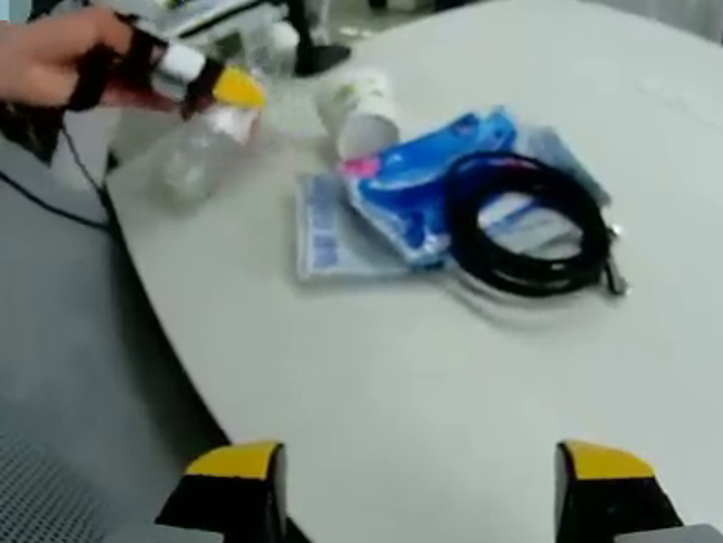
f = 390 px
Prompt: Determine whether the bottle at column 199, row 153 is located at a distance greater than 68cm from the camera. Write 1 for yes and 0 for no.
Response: 0

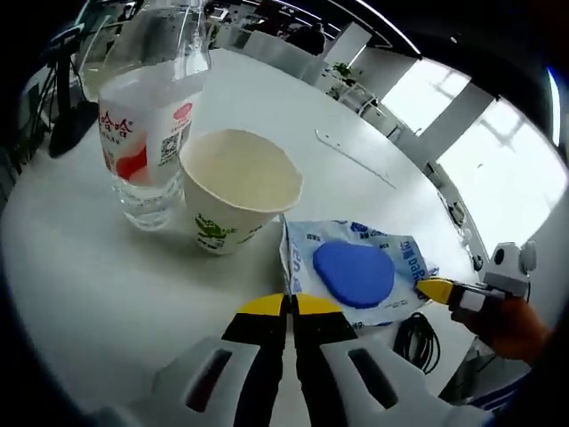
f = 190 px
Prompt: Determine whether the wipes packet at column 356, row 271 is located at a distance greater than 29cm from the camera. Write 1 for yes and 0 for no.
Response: 0

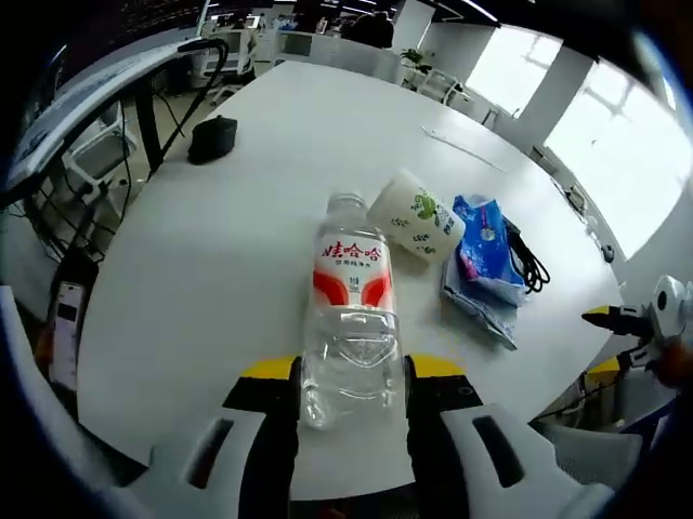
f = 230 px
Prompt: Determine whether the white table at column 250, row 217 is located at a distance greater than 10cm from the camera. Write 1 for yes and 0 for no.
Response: 1

